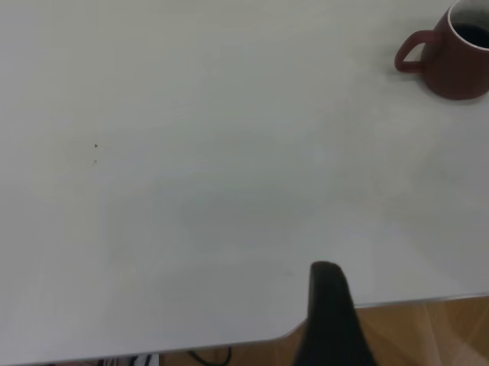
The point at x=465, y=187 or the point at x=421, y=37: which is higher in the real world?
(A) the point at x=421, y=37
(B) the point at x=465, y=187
(A)
